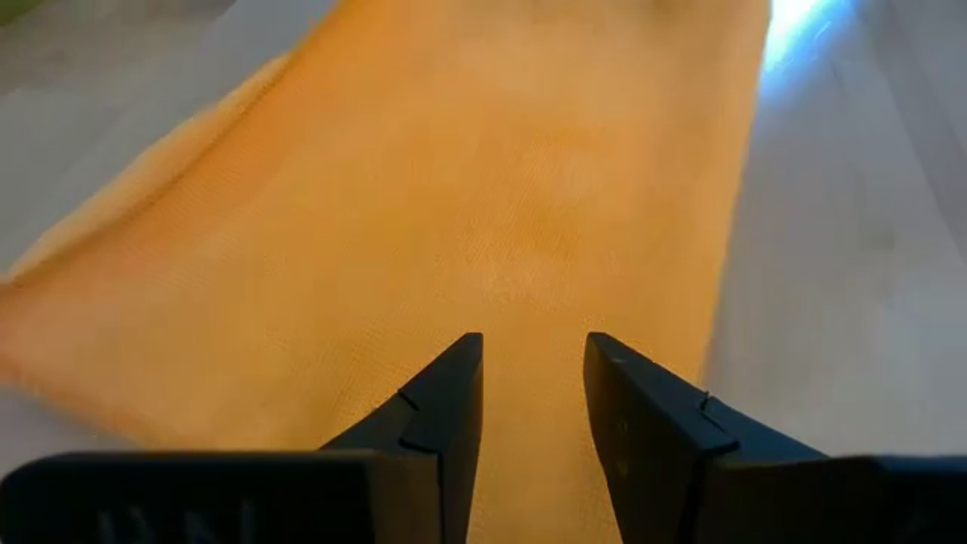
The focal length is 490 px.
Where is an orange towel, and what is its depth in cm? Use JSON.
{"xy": [461, 174], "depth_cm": 18.3}
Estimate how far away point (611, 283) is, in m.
0.162
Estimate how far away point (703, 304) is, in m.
0.161
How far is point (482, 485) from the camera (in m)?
0.122
